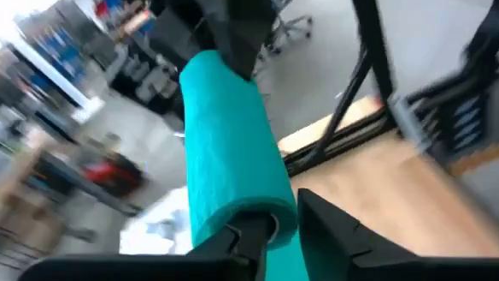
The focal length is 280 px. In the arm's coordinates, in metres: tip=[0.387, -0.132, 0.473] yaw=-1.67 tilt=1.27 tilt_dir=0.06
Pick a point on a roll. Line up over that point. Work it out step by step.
Roll: at (231, 160)
Spot straight below the gripper: (284, 201)
Offset right in the image ~ -0.009 m
Offset up in the image ~ 0.004 m
Image right, in the arm's axes = (cos(yaw), sin(yaw)) = (cos(-1.67), sin(-1.67)) = (-0.099, -0.995)
Image up, in the arm's axes = (-sin(yaw), cos(yaw)) = (0.995, -0.099)
Move = offset right * image right + offset up * image up = -0.009 * (-0.099, -0.995) + 0.004 * (0.995, -0.099) = (0.005, 0.009) m
New position = tip + move = (0.387, -0.132) + (0.005, 0.009) = (0.392, -0.123) m
Distance to move = sqrt(0.005**2 + 0.009**2) = 0.010 m
Lined up before moving (within 0.02 m)? 0.010 < 0.02, so yes
